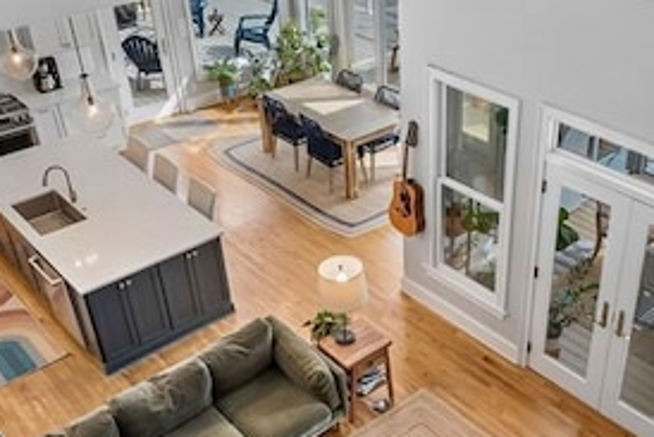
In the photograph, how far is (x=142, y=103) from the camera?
10971 millimetres

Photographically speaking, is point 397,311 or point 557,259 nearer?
point 557,259

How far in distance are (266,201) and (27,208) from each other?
244 cm

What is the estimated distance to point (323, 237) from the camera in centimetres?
810

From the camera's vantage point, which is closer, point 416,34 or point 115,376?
point 416,34

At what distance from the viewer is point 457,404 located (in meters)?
5.79

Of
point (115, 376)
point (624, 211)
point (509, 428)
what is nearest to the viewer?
point (624, 211)

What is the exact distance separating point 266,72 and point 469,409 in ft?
21.9

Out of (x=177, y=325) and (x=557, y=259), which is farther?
(x=177, y=325)

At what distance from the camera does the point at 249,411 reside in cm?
550

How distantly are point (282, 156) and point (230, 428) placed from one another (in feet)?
16.3

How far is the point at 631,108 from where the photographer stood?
14.0 ft

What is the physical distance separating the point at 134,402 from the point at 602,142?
11.2 feet

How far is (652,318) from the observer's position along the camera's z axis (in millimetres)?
4895

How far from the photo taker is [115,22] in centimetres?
1010

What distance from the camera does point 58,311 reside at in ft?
23.4

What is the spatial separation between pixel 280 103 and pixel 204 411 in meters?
4.68

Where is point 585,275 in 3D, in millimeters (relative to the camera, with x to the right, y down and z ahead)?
(1830, 406, 5275)

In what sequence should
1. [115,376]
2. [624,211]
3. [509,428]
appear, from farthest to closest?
[115,376]
[509,428]
[624,211]

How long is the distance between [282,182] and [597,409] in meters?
4.78

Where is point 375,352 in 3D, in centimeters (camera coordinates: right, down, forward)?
(37, 97, 564)

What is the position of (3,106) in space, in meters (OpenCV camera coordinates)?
(-3.54, -1.25, 9.36)

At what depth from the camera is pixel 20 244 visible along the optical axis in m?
7.53
